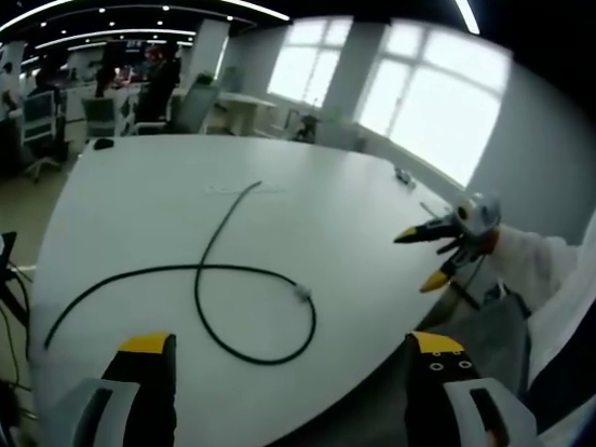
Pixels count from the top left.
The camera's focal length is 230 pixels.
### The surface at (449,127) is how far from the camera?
185.4 cm.

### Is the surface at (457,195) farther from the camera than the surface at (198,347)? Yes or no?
Yes.

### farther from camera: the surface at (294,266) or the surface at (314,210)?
The surface at (314,210).

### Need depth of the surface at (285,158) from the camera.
106.2 cm.

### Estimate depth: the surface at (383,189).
119.1 cm.

